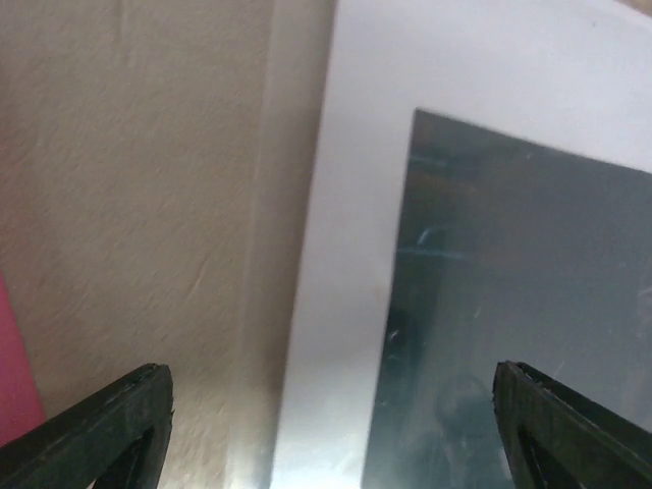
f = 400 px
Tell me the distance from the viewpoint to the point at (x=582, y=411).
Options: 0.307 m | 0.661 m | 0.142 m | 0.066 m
0.066 m

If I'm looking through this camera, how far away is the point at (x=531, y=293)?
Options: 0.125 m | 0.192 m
0.125 m

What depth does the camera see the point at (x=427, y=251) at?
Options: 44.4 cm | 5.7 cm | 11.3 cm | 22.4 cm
11.3 cm

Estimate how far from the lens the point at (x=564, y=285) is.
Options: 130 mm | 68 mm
130 mm

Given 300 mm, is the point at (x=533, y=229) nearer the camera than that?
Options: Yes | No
Yes

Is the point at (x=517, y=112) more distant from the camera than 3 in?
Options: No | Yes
Yes

